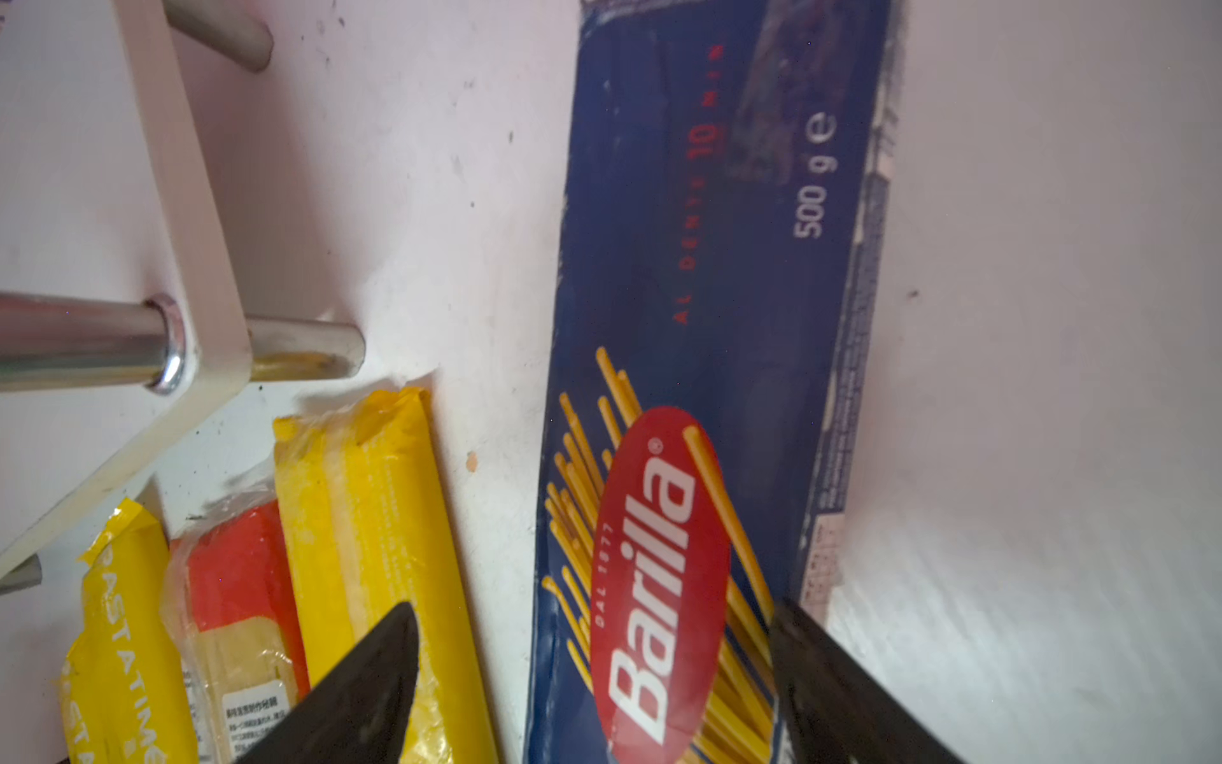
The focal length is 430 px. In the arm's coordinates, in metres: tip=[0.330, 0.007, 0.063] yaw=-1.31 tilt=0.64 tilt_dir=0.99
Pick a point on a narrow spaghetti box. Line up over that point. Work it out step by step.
Narrow spaghetti box: at (732, 139)
Spot straight below the gripper: (600, 600)
Gap right in the image ≈ 0.030 m
Gap up in the image ≈ 0.098 m
Image right, in the arm's axes = (cos(yaw), sin(yaw)) = (cos(-1.31), sin(-1.31)) = (0.258, -0.966)
Image up, in the arm's axes = (-sin(yaw), cos(yaw)) = (0.966, 0.258)
Move = gap right × image right + gap up × image up = 0.030 × (0.258, -0.966) + 0.098 × (0.966, 0.258) = (0.102, -0.004) m
New position = tip + move = (0.330, 0.007) + (0.102, -0.004) = (0.432, 0.003) m
Length of the move = √(0.102² + (-0.004)²) = 0.102 m
Lined up before moving (within 0.02 m)? 0.102 ≥ 0.02, so no
